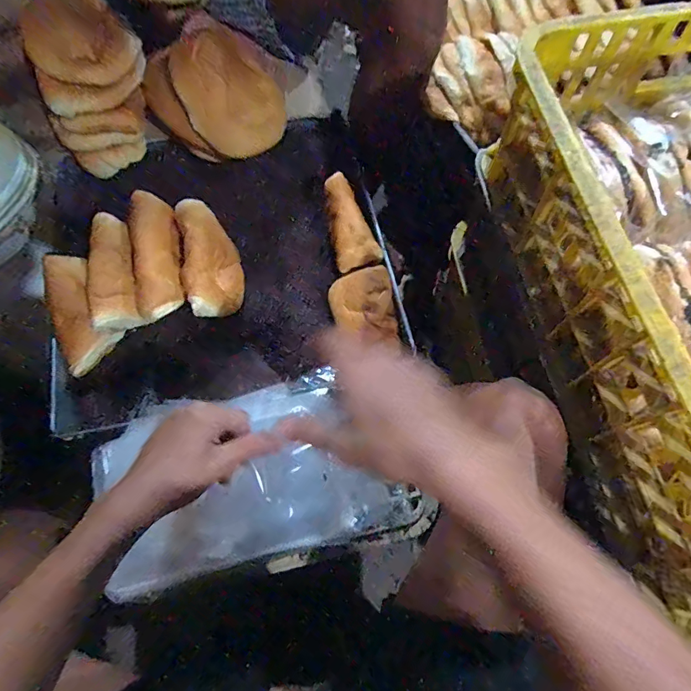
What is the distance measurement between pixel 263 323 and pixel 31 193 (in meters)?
0.326

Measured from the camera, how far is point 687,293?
34.0cm

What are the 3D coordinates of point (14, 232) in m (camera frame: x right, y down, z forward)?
(-0.395, -0.134, 0.516)

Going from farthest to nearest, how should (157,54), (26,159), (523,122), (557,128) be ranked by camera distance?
(157,54) → (26,159) → (523,122) → (557,128)

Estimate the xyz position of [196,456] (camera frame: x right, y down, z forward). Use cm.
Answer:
(-12.0, 9.0, 34.5)

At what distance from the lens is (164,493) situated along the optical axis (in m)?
0.331

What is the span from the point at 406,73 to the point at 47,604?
800 millimetres

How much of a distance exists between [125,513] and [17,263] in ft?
1.341

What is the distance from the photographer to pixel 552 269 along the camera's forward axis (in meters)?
0.385

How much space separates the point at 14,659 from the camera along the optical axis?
0.924ft

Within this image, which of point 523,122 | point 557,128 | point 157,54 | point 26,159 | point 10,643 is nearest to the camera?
point 10,643

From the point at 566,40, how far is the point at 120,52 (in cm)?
59.0

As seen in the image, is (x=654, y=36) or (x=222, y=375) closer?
(x=654, y=36)

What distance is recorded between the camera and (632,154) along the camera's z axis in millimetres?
398

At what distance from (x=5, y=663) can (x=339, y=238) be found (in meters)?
0.503

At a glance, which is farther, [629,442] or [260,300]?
[260,300]

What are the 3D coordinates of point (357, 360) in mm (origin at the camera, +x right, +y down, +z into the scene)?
(16, 20, 561)

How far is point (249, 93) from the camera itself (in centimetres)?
61.4

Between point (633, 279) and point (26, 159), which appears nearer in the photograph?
point (633, 279)

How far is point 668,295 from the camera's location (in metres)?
0.339

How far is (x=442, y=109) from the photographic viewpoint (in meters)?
0.594

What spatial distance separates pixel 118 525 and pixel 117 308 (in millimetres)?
284

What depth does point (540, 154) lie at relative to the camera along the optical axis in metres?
0.371
